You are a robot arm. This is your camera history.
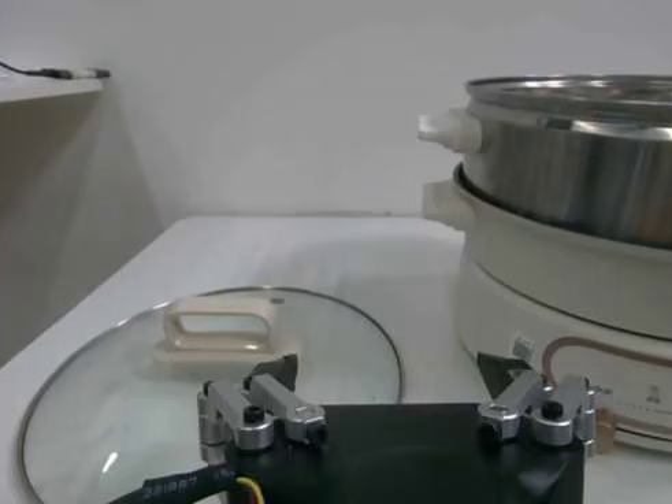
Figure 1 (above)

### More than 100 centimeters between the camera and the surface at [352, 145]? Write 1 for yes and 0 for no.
0

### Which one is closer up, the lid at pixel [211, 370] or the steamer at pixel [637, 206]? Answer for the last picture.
steamer

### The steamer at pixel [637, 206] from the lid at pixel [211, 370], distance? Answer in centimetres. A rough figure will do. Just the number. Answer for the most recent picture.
33

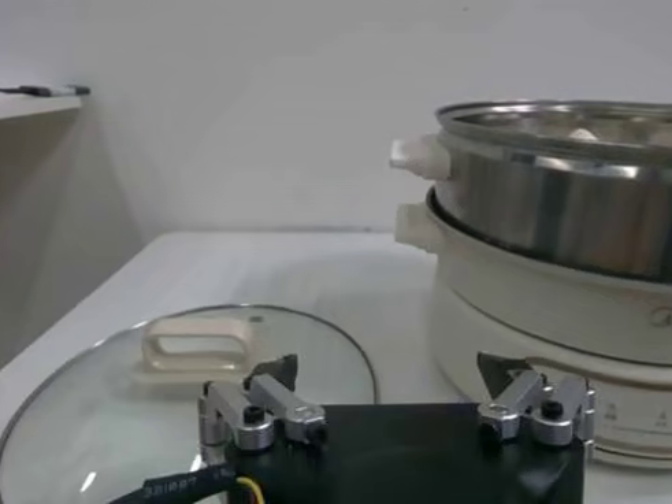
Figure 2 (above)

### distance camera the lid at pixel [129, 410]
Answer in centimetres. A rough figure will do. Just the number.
37

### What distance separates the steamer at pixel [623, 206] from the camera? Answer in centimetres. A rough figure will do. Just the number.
23

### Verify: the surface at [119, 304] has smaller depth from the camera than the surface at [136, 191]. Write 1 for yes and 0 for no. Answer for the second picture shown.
1

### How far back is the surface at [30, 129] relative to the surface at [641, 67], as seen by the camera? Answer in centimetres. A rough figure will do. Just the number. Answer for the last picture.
11

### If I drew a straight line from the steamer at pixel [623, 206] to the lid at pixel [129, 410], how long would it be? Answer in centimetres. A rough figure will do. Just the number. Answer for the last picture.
38

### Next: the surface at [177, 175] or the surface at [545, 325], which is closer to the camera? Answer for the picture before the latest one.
surface at [545, 325]

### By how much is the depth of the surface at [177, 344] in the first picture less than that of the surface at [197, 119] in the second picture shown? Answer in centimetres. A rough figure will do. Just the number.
33

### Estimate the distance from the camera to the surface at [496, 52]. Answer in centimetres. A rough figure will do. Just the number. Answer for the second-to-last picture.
61

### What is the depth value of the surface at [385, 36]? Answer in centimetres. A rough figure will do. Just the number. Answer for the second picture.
63

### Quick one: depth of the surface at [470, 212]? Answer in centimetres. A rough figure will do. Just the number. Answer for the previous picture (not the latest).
33

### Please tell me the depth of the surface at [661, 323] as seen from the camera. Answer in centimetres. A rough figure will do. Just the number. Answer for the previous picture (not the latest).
24

